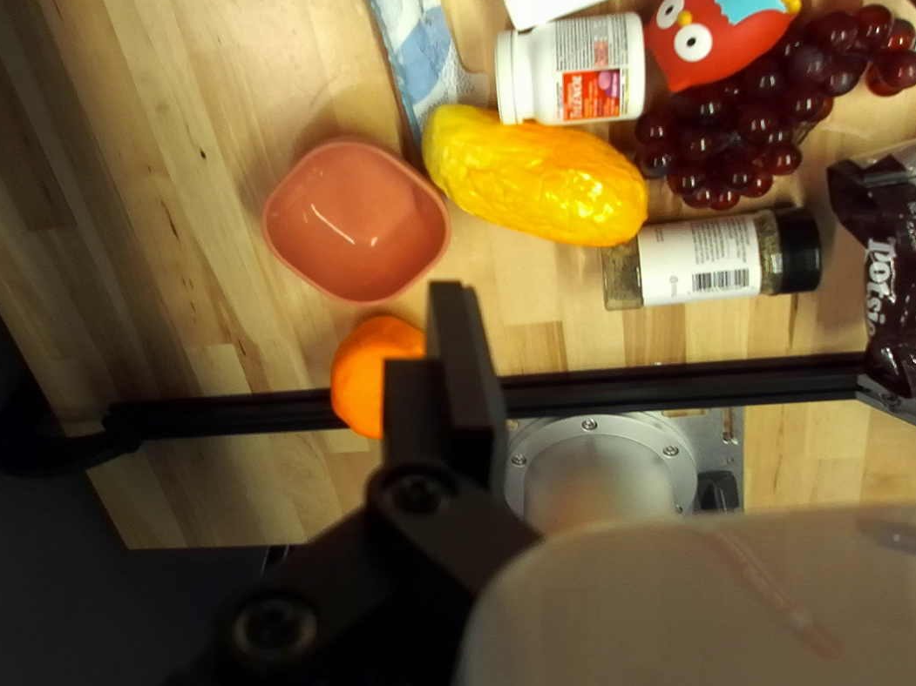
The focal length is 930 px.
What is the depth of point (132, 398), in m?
0.655
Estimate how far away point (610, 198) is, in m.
0.452
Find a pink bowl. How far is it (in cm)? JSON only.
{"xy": [354, 210], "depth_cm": 52.0}
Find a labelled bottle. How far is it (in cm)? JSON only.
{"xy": [569, 63], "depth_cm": 42.0}
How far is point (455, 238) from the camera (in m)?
0.535
